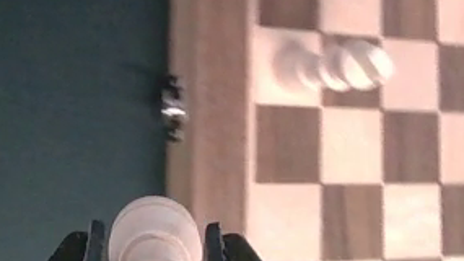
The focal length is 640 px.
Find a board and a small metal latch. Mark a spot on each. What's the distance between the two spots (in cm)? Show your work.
Board: pixel (417, 211), depth ≈ 26.7 cm
Small metal latch: pixel (175, 113), depth ≈ 24.7 cm
Gap in the image plane ≈ 11.1 cm
Depth gap = 26.7 - 24.7 = 2.0 cm
Straight-line distance = sqrt(gap in the image plane^2 + depth gap^2) = sqrt(11.1^2 + 2.0^2) = 11.3 cm
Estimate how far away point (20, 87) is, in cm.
24.4
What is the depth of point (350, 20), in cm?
26.8
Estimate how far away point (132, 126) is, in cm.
25.6
